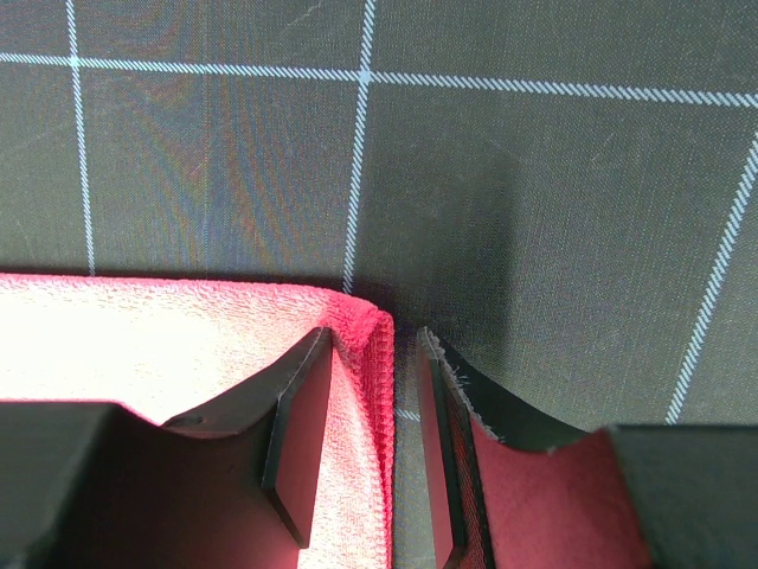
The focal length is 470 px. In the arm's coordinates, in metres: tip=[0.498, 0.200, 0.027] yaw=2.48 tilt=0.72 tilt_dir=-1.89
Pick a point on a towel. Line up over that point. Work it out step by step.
Towel: pixel (154, 346)
Going straight down, the gripper lands at: (372, 339)
Gap right in the image ≈ -0.086 m
Gap up in the image ≈ -0.011 m
Image right, in the arm's axes = (cos(yaw), sin(yaw)) = (cos(2.48), sin(2.48)) = (-0.789, 0.614)
Image up, in the arm's axes = (-sin(yaw), cos(yaw)) = (-0.614, -0.789)
Move = gap right × image right + gap up × image up = -0.086 × (-0.789, 0.614) + (-0.011) × (-0.614, -0.789) = (0.075, -0.044) m
Goal = tip + move = (0.498, 0.200) + (0.075, -0.044) = (0.573, 0.156) m
Distance to move = √(0.075² + (-0.044)²) = 0.087 m
Already lined up (within 0.02 m)? 0.087 ≥ 0.02, so no
